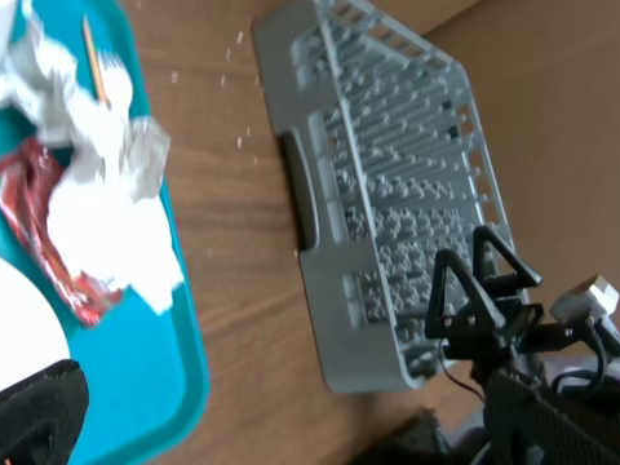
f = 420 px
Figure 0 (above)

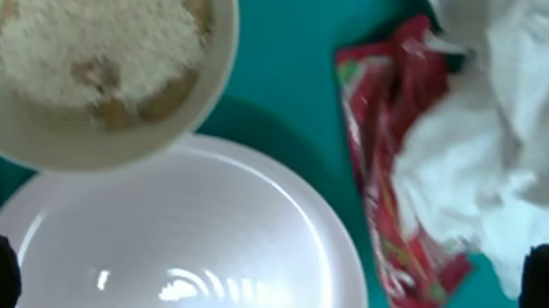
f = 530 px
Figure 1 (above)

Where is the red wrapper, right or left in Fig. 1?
right

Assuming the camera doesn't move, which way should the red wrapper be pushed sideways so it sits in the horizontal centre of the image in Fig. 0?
right

